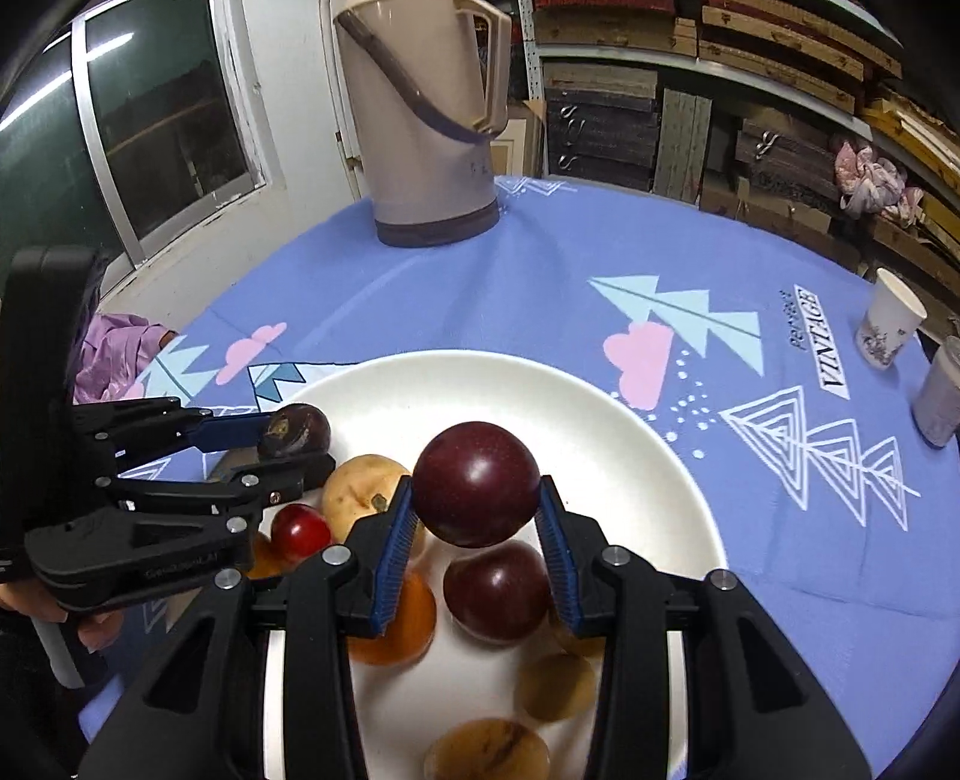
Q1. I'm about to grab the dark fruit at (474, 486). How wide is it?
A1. 3.8 cm

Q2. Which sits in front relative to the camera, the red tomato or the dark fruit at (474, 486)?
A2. the dark fruit

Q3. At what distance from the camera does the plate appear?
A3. 16.2 cm

